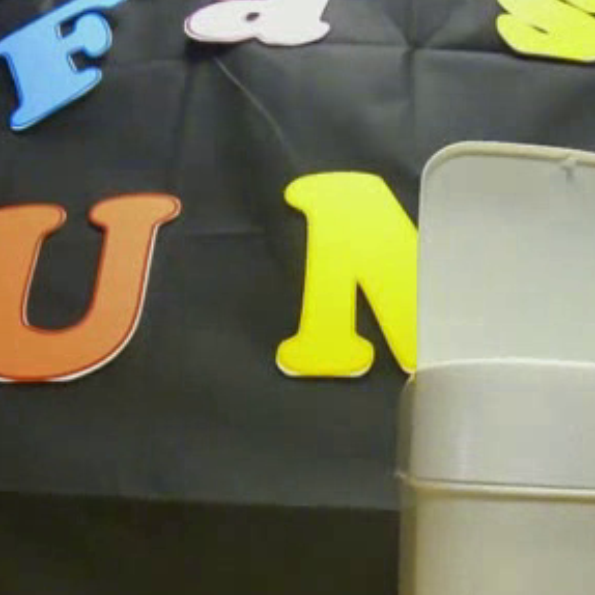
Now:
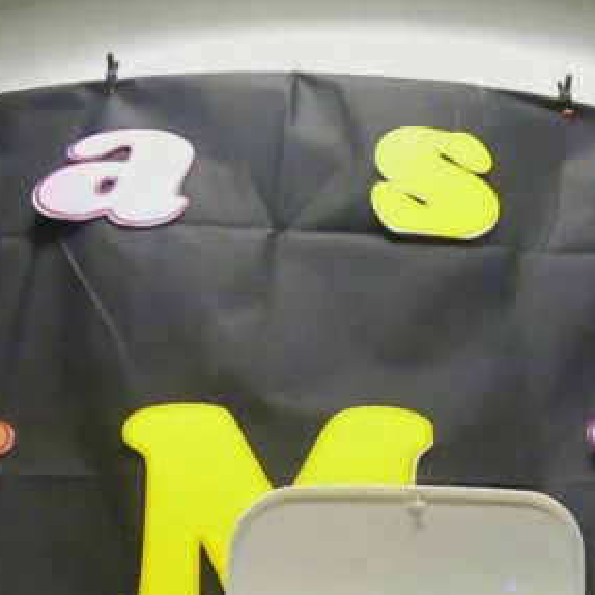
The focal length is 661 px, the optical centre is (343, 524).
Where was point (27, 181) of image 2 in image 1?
[175, 17]
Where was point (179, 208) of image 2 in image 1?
[322, 32]
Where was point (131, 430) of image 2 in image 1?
[293, 193]
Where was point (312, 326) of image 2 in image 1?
[452, 119]
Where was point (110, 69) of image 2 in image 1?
out of view
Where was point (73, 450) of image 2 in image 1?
[237, 214]
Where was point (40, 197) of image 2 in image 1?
[191, 27]
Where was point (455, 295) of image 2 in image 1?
[580, 103]
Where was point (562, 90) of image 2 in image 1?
out of view
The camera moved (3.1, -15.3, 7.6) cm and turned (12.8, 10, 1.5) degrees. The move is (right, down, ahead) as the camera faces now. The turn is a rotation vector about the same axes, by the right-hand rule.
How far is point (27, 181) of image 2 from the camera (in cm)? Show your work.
Match in image 1: (175, 17)
Lens distortion: too large to triangulate
Depth ≈ 71.8 cm
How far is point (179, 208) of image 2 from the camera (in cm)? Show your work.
Match in image 1: (322, 32)
Lens distortion: too large to triangulate
Depth ≈ 74.8 cm
